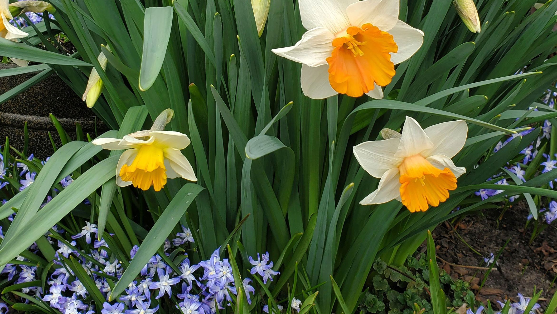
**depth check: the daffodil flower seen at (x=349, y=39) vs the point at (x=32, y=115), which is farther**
point at (x=32, y=115)

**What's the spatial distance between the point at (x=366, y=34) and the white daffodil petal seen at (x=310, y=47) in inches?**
1.4

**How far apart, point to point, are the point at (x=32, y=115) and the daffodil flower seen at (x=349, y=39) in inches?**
16.3

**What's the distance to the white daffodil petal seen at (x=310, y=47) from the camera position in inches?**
17.8

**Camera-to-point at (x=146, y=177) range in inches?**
19.9

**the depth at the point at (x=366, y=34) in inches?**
17.8

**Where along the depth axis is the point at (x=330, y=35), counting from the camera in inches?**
18.0

